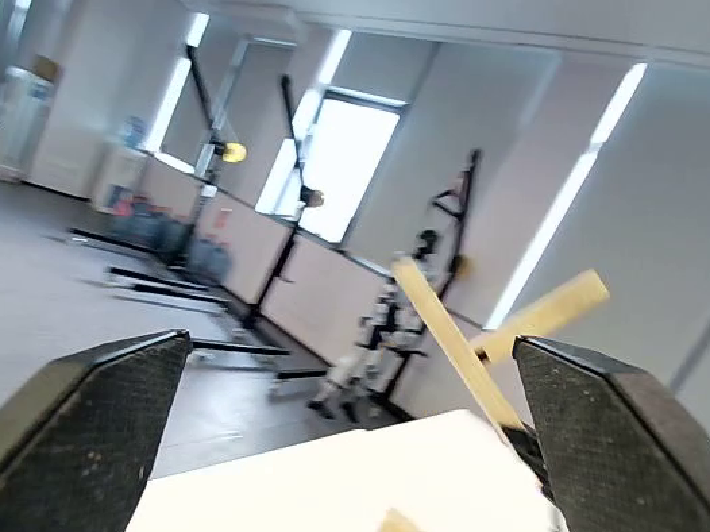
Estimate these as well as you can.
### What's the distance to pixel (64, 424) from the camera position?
about 5.9 cm

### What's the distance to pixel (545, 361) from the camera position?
about 8.4 cm

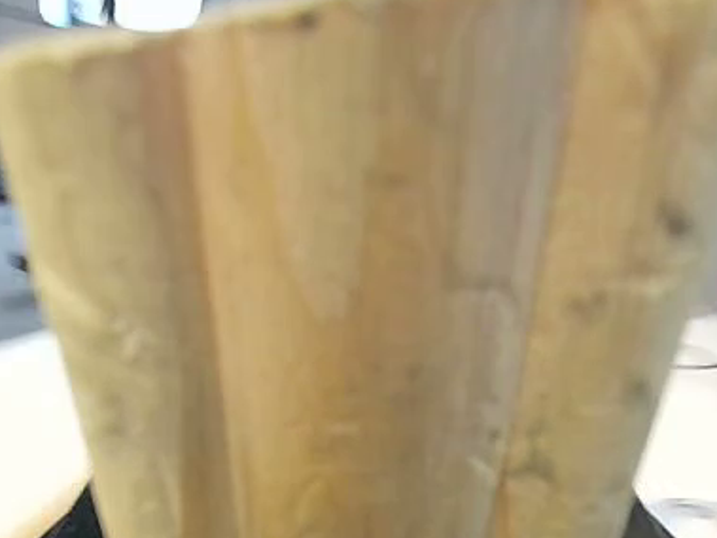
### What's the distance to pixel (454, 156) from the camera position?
about 5.9 cm

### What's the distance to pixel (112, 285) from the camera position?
about 6.2 cm

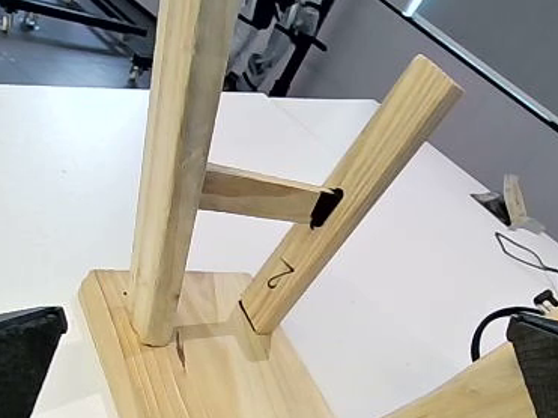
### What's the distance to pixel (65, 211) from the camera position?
about 37.7 cm

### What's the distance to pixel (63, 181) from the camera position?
about 40.7 cm

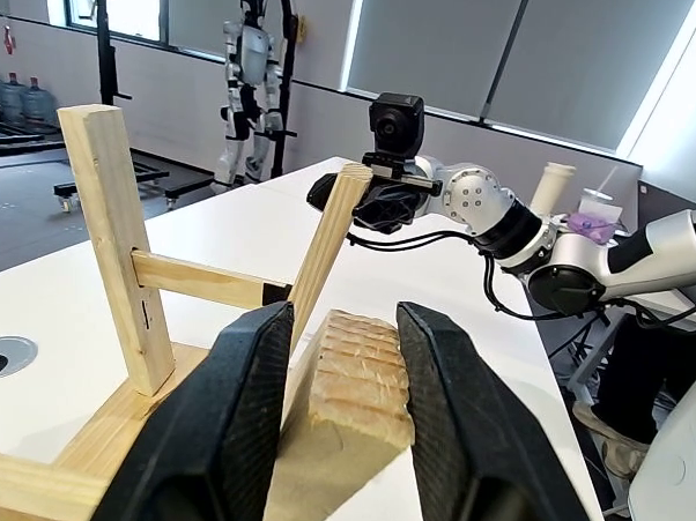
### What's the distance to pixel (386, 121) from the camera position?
about 31.0 cm

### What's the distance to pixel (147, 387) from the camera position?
about 29.4 cm

